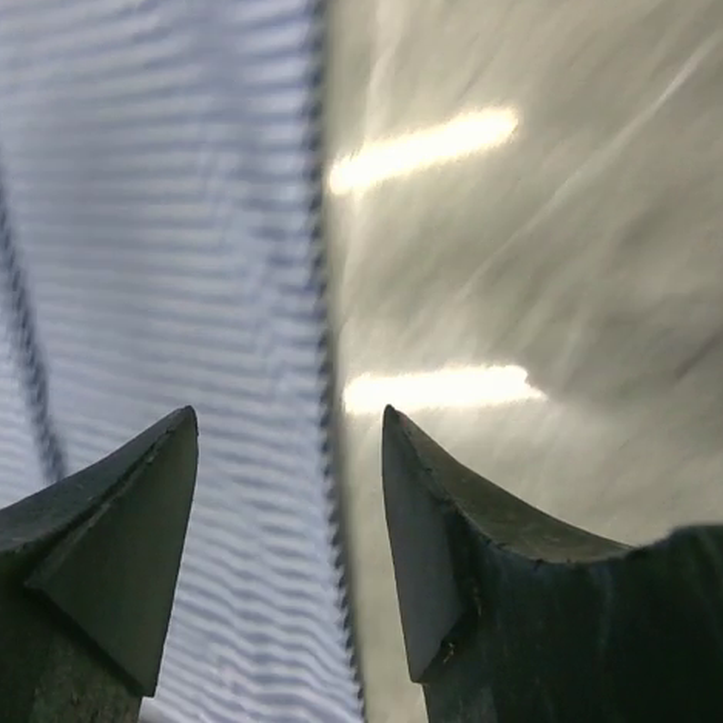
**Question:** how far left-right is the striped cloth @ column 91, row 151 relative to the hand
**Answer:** 3.4 inches left

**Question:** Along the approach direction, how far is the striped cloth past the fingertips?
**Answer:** 5.7 inches

